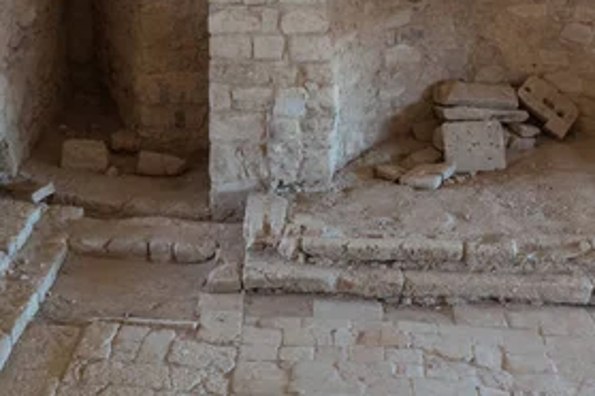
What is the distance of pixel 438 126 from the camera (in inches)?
363

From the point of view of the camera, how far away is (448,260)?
25.1 ft

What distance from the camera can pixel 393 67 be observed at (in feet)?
30.1

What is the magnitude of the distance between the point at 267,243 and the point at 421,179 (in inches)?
50.6

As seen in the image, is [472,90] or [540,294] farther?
[472,90]

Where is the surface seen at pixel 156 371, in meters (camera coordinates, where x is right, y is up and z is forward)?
(-0.71, -0.87, 6.63)

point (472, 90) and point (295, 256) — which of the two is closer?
point (295, 256)

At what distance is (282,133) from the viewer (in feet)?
27.1

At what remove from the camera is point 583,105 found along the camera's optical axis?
947 centimetres

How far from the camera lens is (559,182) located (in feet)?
28.2

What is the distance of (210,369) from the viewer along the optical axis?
668 cm

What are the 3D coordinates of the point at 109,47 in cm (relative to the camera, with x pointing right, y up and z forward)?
(-143, 114, 991)

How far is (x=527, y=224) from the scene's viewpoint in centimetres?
797

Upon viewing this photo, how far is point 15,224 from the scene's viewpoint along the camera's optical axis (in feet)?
26.0

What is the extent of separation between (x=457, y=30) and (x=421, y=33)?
0.29 meters

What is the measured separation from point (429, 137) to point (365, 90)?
613 mm

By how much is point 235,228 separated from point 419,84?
6.35 feet

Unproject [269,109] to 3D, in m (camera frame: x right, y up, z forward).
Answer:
(-0.17, 0.55, 8.23)

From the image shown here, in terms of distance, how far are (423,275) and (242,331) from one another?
1.13 m

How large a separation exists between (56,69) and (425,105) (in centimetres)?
278

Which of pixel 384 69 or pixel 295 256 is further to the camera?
pixel 384 69
